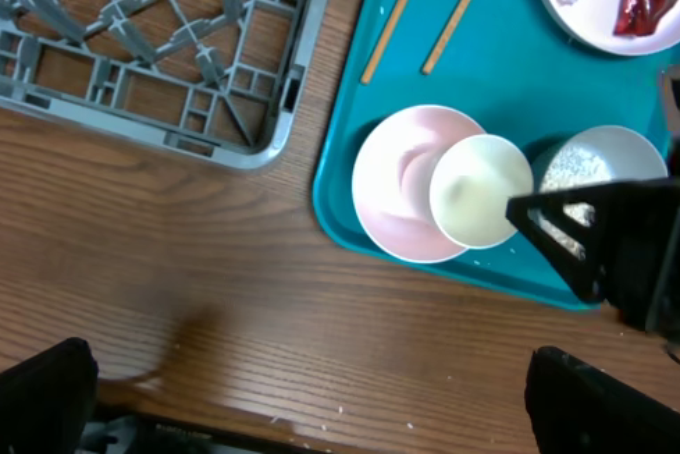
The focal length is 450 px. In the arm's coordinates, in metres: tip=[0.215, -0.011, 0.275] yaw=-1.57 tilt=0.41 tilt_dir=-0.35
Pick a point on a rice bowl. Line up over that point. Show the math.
Rice bowl: at (612, 137)
Going straight down, the gripper lands at: (261, 221)
Error right in the picture ≈ 0.287 m
Error up in the picture ≈ 0.073 m
Picture right, in the arm's axes = (cos(yaw), sin(yaw)) = (cos(-1.57), sin(-1.57)) = (0.001, -1.000)
Picture up, in the arm's axes = (-sin(yaw), cos(yaw)) = (1.000, 0.001)
Move = error right × picture right + error up × picture up = 0.287 × (0.001, -1.000) + 0.073 × (1.000, 0.001) = (0.073, -0.287) m
New position = tip + move = (0.215, -0.011) + (0.073, -0.287) = (0.288, -0.298) m
Length of the move = √(0.073² + (-0.287)²) = 0.296 m
Already lined up (within 0.02 m)? 0.296 ≥ 0.02, so no
